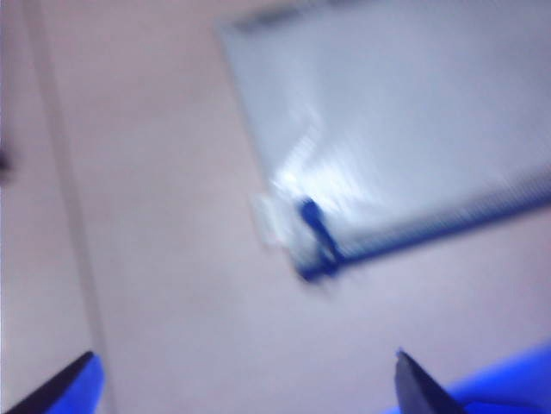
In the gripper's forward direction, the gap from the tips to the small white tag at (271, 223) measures 7.2 in.
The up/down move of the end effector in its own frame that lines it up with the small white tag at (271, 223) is 2.8 in down.
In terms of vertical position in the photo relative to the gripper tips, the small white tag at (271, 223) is further up.
